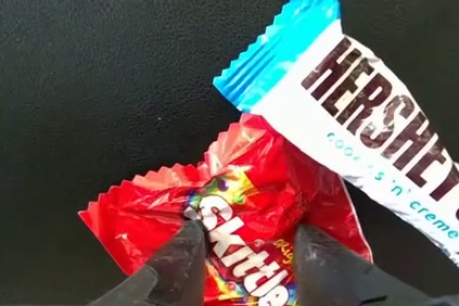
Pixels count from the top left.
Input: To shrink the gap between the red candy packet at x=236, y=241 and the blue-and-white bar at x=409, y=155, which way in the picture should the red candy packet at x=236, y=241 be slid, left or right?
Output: right
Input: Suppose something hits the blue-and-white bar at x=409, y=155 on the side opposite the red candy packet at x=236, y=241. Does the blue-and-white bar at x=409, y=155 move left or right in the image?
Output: left
